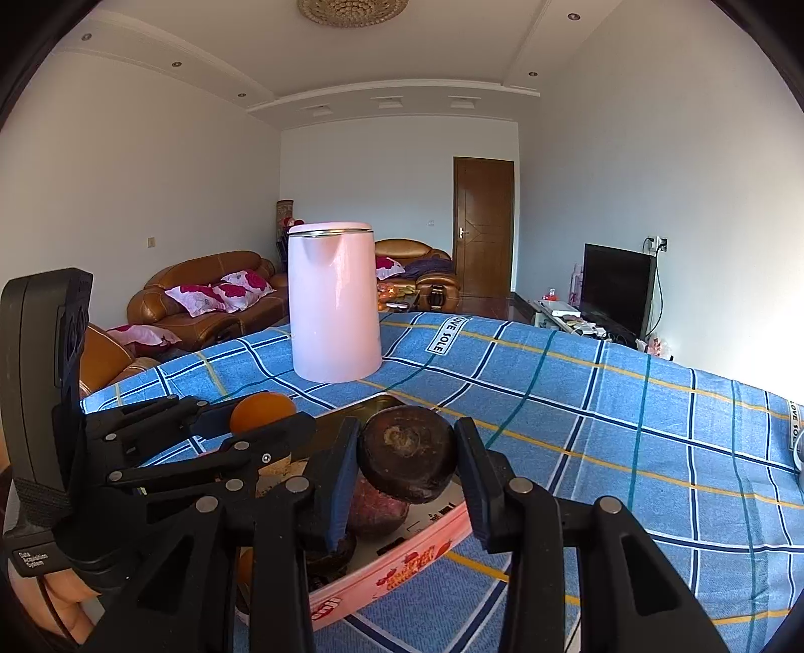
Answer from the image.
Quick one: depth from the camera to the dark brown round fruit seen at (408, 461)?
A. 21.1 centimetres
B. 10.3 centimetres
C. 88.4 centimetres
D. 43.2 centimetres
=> B. 10.3 centimetres
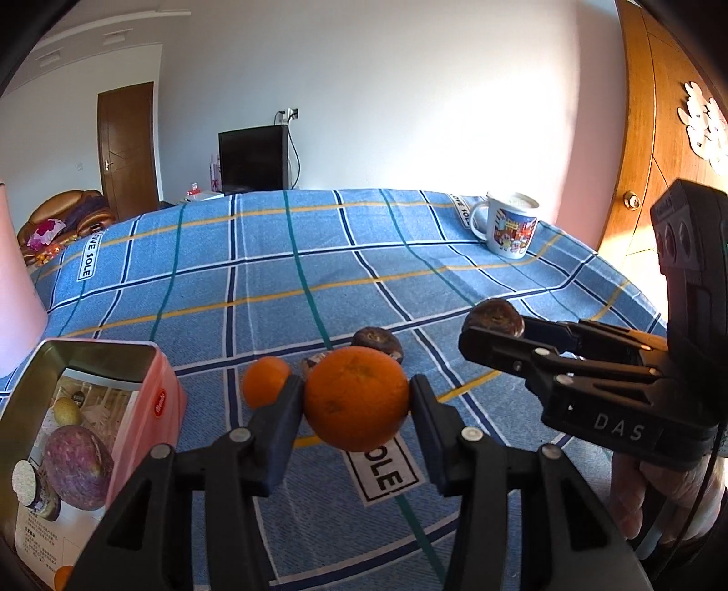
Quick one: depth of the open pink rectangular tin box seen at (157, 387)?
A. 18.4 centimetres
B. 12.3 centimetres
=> B. 12.3 centimetres
